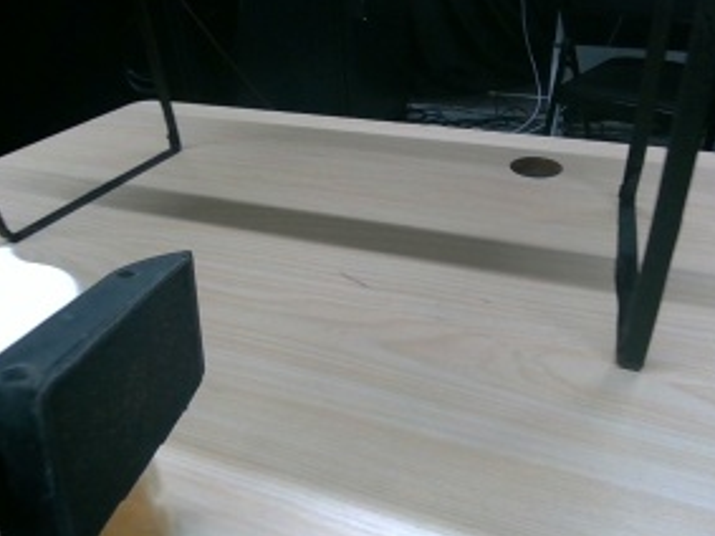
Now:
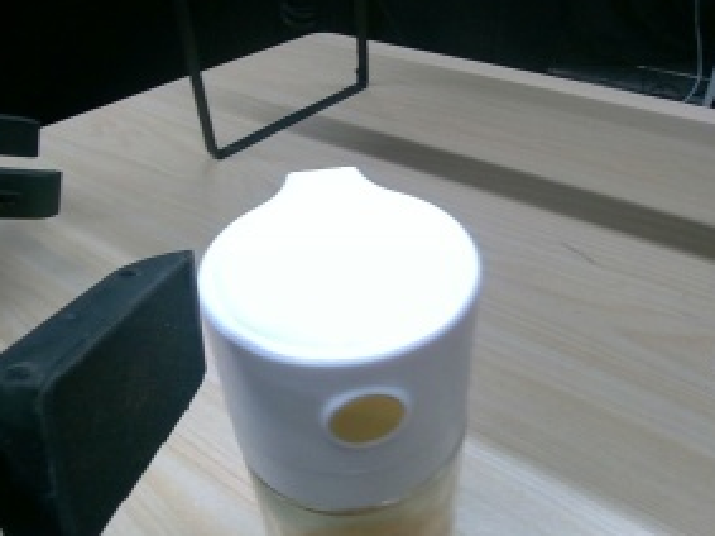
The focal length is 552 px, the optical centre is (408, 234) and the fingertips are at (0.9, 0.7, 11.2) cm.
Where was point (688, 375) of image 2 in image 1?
[430, 372]
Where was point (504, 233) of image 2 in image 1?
[287, 272]
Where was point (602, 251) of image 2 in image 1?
[375, 275]
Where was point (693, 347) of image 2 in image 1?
[439, 347]
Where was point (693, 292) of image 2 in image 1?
[447, 297]
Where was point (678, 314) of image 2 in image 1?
[431, 320]
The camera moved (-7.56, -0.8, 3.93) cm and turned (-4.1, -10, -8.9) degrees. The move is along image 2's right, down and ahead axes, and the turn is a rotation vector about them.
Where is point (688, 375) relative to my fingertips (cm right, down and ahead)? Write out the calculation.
Match in image 1: (430, 372)
Lens distortion: small
Without the rotation = (430, 372) rotated by (4.1, 10, 8.9) degrees = (508, 342)
Shift in x = 508 − 688 = -180 px
Pixels from centre = 508 − 408 = 100 px
Depth = (focal length × move right − pixels from centre × move ahead) / shift = (552 × (-7.56) − 100 × 3.93) / (-180) = (-4173.12 − 393) / (-180) = -4566.12 / (-180) = 25.4 cm
Right of the camera = (x − centre x) × depth / focal length = (688 − 408) × 25.4 / 552 = 12.9 cm
Down from the camera = (y − centre y) × depth / focal length = (375 − 234) × 25.4 / 552 = 6.5 cm
Offset = (right, down, depth) − fingertips = (12.9, 6.5, 25.4) − (0.9, 0.7, 11.2) = (12.0, 5.8, 14.2) cm
Between the fingers? no
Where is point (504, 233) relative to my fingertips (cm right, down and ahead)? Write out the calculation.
Match in image 1: (287, 272)
Lens distortion: small
Without the rotation = (287, 272) rotated by (4.1, 10, 8.9) degrees = (384, 221)
Shift in x = 384 − 504 = -120 px
Pixels from centre = 384 − 408 = -24 px
Depth = (focal length × move right − pixels from centre × move ahead) / shift = (552 × (-7.56) − (-24) × 3.93) / (-120) = (-4173.12 − (-94.32)) / (-120) = -4078.8 / (-120) = 34.0 cm
Right of the camera = (x − centre x) × depth / focal length = (504 − 408) × 34.0 / 552 = 5.9 cm
Down from the camera = (y − centre y) × depth / focal length = (233 − 234) × 34.0 / 552 = -0.1 cm
Offset = (right, down, depth) − fingertips = (5.9, -0.1, 34.0) − (0.9, 0.7, 11.2) = (5.0, -0.8, 22.8) cm
Between the fingers? no
